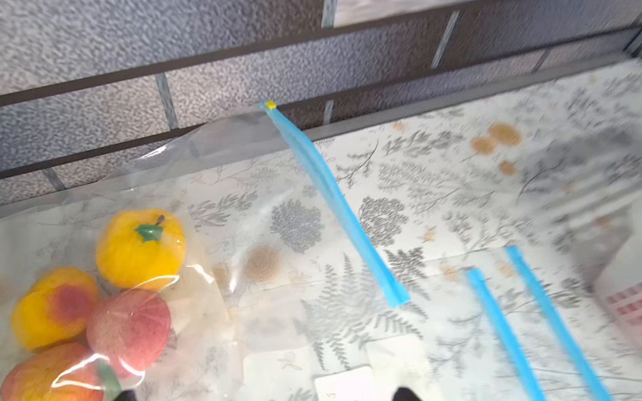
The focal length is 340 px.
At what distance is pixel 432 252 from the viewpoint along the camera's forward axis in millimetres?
390

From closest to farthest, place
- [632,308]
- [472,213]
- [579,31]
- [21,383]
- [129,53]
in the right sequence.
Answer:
[21,383] < [129,53] < [632,308] < [472,213] < [579,31]

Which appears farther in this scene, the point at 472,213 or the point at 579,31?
the point at 579,31

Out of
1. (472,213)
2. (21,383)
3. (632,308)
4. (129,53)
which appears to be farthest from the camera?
(472,213)

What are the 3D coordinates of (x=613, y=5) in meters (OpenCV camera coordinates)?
(0.406, -0.260, 0.581)

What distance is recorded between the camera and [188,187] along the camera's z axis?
38.3 cm

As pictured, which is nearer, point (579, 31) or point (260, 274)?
point (260, 274)

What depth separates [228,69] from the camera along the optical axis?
0.363m

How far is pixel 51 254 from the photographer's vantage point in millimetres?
315

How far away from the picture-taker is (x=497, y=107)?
52.9 cm

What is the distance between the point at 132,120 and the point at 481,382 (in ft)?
1.351

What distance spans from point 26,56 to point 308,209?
0.297 m

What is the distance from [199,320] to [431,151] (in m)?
0.338

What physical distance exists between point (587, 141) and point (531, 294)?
24.6cm

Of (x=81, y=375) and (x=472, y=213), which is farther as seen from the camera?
(x=472, y=213)

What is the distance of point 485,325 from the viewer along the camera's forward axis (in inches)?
14.02

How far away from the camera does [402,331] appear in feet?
1.111

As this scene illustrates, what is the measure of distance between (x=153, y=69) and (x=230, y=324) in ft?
0.801

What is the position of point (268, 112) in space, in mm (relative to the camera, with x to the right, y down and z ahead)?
(-68, -101, 426)

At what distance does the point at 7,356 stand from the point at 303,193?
324mm

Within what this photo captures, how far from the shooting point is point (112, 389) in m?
0.224

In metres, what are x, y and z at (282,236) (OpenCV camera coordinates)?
(-0.044, 0.037, 0.370)

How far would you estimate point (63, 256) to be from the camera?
0.316 m
